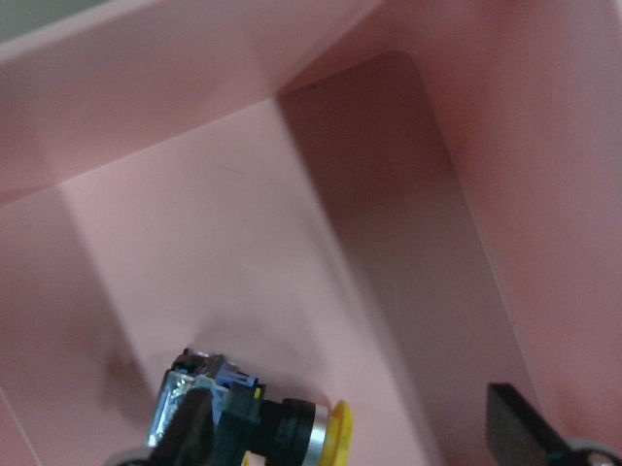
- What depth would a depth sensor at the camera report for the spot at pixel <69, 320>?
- 19.1 centimetres
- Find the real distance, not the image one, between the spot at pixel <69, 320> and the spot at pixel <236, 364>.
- 7.3 centimetres
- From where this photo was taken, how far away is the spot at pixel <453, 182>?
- 19.9 centimetres
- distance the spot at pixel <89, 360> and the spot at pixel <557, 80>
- 20.2 centimetres
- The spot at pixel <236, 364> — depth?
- 19.8 centimetres
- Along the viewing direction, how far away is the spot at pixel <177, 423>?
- 12.2 centimetres
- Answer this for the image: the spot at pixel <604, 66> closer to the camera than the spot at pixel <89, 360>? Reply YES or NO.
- YES
